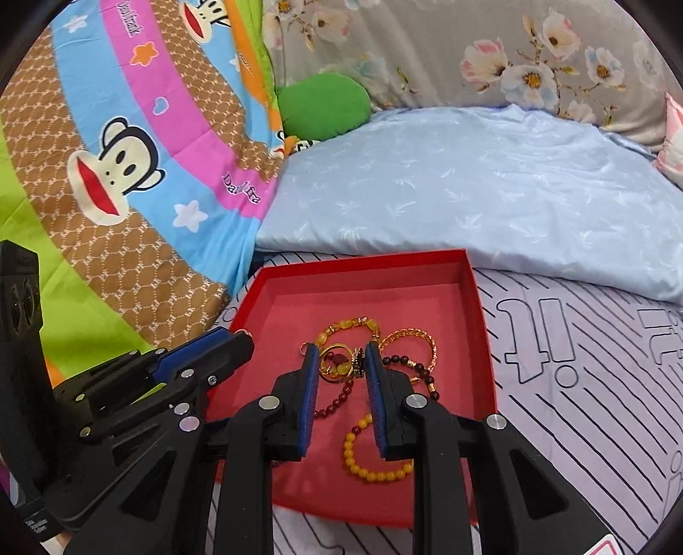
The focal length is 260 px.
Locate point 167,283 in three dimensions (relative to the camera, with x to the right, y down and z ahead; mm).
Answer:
(-277, -6, 352)

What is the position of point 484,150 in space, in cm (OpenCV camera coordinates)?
(30.5, -29.4, 45.4)

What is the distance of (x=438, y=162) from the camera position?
443 millimetres

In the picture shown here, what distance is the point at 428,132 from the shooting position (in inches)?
23.69

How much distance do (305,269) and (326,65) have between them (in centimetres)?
95.7

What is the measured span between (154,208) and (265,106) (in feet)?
1.603

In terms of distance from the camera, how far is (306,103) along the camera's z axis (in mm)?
734

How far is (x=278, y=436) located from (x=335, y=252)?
0.303 meters

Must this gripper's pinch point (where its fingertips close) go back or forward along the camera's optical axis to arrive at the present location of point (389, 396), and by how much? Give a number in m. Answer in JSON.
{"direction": "back", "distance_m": 0.050}

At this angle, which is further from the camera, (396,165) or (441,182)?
(396,165)

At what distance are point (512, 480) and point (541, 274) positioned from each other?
0.279 metres

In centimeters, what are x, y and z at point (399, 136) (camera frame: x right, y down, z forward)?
(15.5, -40.9, 62.4)

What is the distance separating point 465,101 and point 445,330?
2.978 ft

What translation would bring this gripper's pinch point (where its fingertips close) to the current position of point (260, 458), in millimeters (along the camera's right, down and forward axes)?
(-22, 8, -74)

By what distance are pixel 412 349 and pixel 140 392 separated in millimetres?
223

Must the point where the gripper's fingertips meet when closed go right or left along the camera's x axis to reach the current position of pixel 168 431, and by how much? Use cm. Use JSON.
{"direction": "left", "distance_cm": 5.6}

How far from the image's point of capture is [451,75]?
0.638 m

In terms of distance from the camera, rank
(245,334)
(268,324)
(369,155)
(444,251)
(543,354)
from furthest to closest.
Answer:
(369,155), (268,324), (444,251), (543,354), (245,334)

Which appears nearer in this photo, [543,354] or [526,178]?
[543,354]

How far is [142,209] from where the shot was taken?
0.326 metres

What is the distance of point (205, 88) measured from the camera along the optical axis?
1.388 ft

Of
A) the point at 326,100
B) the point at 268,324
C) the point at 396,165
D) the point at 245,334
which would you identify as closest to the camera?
the point at 245,334

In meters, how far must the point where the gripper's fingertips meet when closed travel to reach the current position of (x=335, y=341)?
0.141

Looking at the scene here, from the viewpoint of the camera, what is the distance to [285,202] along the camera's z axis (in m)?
0.464

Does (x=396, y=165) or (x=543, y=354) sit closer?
(x=543, y=354)

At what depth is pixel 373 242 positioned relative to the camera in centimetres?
32.0

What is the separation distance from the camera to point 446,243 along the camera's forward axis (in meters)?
0.281
